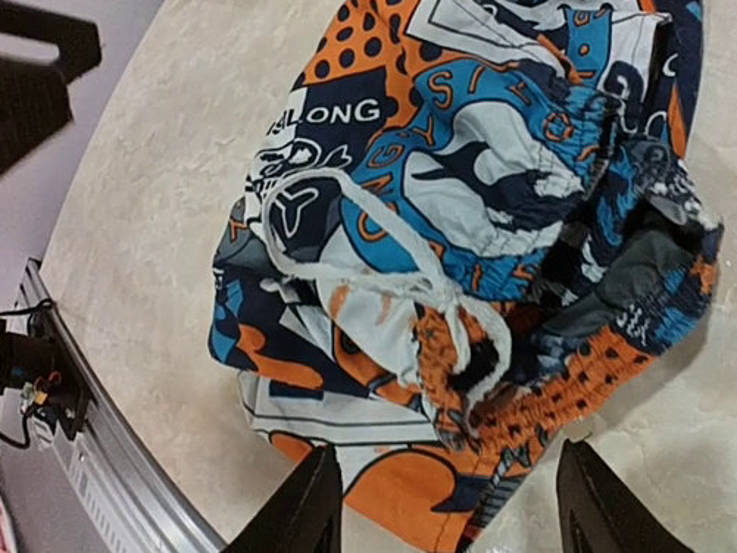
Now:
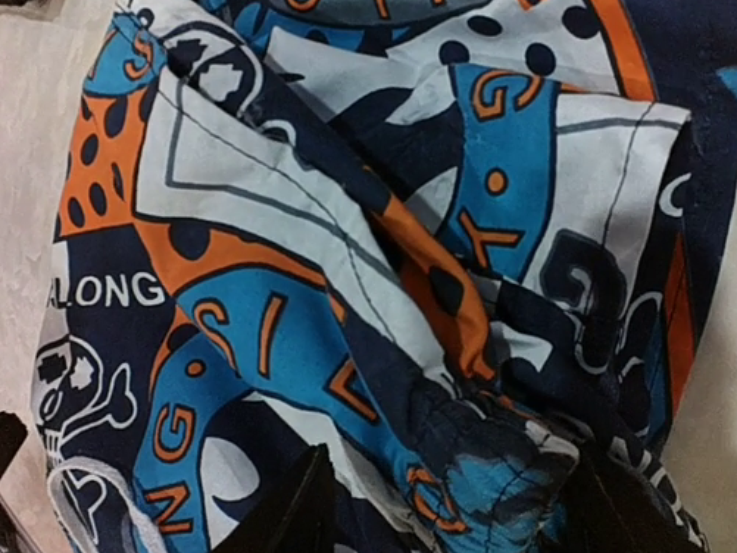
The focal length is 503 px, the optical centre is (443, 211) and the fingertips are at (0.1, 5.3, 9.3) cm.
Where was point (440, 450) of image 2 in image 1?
[563, 90]
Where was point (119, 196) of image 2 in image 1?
[367, 54]
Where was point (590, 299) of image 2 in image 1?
[627, 92]
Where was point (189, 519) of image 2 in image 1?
[390, 189]
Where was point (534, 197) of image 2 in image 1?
[601, 53]
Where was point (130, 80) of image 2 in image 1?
out of view
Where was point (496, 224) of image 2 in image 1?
[584, 67]
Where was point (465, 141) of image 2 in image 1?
[569, 37]
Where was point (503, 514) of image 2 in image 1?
[588, 108]
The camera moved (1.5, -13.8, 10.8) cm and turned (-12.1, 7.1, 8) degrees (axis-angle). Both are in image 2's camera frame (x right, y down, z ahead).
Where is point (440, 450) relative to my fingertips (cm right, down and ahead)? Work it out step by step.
In image 1: (563, 90)
Lens distortion: significant, but it mostly cancels in the depth
Corrected for the turn = (563, 90) rotated by (12.1, -7.1, -8) degrees = (479, -39)
Shift in y = -39 - 450 = -489 px
Pixels from centre = -39 - 211 = -250 px
Depth = (focal length * move down - pixels from centre * move ahead) / shift = (503 * (-13.8) - (-250) * 10.8) / (-489) = (-6941.4 - (-2700)) / (-489) = -4241.4 / (-489) = 8.7 cm
Right of the camera: about -0.1 cm
Down from the camera: about 4.5 cm
Offset = (right, down, depth) - fingertips = (-0.1, 4.5, 8.7) - (0.1, 5.3, 9.3) = (-0.2, -0.8, -0.6) cm
Between the fingers? yes
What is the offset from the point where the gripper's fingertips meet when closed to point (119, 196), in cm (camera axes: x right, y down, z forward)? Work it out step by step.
In image 1: (367, 54)
Lens distortion: significant, but it mostly cancels in the depth
Corrected for the turn = (367, 54) rotated by (12.1, -7.1, -8) degrees = (259, -61)
Shift in y = -61 - 196 = -257 px
Pixels from centre = -61 - 211 = -272 px
Depth = (focal length * move down - pixels from centre * move ahead) / shift = (503 * (-13.8) - (-272) * 10.8) / (-257) = (-6941.4 - (-2937.6)) / (-257) = -4003.8 / (-257) = 15.6 cm
Right of the camera: about -11.7 cm
Down from the camera: about -0.5 cm
Offset = (right, down, depth) - fingertips = (-11.7, -0.5, 15.6) - (0.1, 5.3, 9.3) = (-11.8, -5.8, 6.3) cm
Between the fingers? no
